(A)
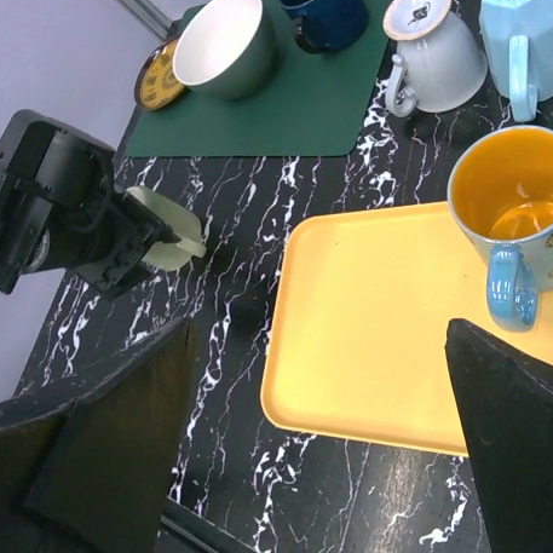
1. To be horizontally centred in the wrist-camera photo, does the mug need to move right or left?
left
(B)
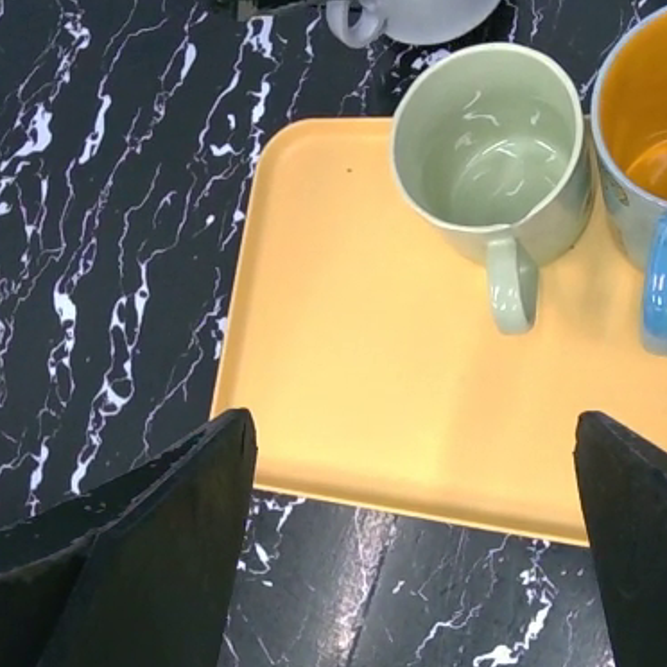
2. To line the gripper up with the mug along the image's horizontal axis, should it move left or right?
right
